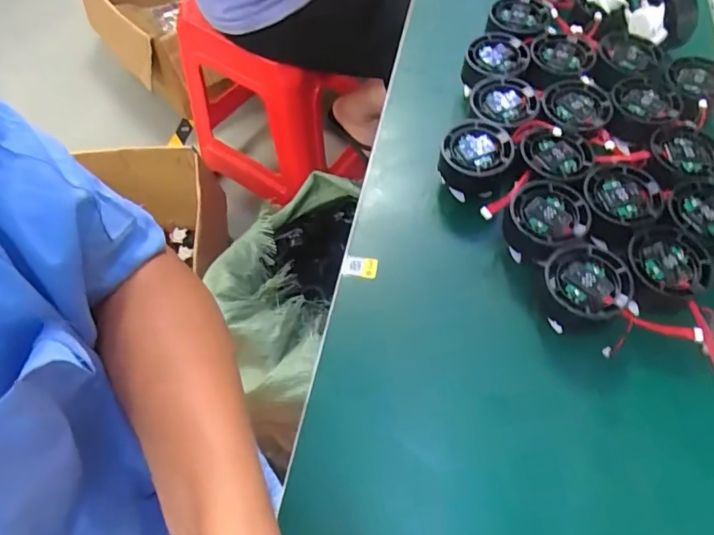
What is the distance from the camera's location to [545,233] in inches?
13.40

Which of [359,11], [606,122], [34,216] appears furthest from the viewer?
[359,11]

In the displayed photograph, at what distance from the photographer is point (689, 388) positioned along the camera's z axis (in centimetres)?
31.9

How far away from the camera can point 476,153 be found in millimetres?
375

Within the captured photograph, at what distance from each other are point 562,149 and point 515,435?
207 mm

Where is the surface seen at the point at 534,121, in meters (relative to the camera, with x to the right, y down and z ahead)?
(0.133, -0.110, 0.384)

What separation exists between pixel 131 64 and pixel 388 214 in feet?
3.647

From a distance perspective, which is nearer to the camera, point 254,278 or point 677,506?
point 677,506

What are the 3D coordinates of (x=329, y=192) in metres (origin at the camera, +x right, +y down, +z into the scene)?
(-0.048, -0.130, 0.886)

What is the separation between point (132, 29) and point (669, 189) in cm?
117.8

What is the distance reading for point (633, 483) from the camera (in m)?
0.300

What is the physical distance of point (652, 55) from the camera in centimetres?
41.5

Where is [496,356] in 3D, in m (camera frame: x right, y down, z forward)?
(0.099, 0.064, 0.361)

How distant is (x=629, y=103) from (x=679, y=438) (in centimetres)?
24.8

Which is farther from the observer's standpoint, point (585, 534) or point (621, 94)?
point (621, 94)

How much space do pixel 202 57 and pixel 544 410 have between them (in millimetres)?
854

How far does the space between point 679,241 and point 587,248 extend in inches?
2.32

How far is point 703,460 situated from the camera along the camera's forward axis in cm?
29.7

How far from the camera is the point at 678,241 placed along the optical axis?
329 millimetres

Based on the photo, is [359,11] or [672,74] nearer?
[672,74]

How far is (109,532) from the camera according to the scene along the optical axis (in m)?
0.298

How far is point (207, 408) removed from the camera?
0.256 m

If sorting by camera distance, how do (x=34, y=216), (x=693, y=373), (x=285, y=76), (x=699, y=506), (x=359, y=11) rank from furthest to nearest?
(x=285, y=76), (x=359, y=11), (x=693, y=373), (x=699, y=506), (x=34, y=216)
